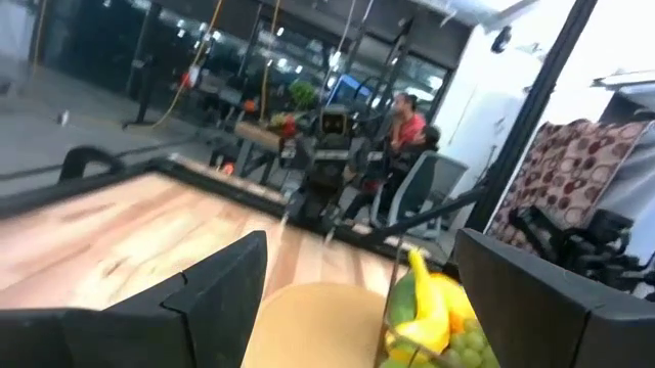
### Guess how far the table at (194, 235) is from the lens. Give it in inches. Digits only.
21.2

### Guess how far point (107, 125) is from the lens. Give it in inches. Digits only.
153.1

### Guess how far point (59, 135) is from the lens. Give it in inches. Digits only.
120.5

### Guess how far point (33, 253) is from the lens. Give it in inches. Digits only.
14.3

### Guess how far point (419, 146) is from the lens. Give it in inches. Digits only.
109.4

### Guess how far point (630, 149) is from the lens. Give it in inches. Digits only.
81.8

